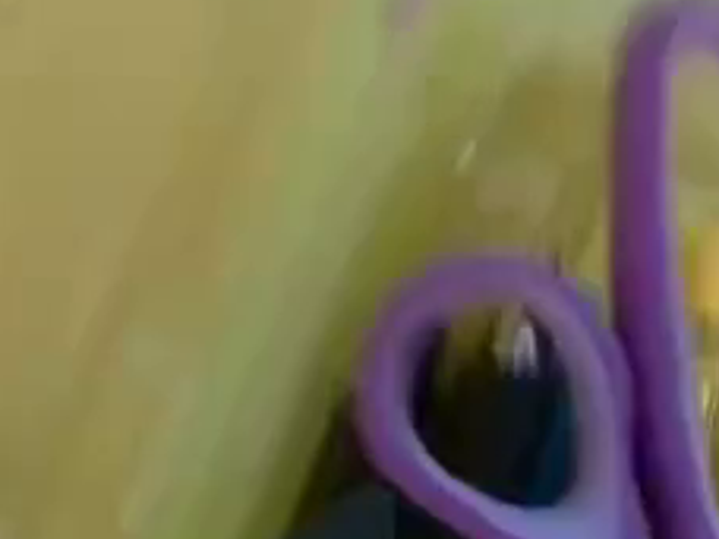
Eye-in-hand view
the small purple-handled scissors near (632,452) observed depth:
0.13m
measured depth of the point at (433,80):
0.16m
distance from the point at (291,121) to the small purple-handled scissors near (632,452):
0.07m
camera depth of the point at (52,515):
0.15m
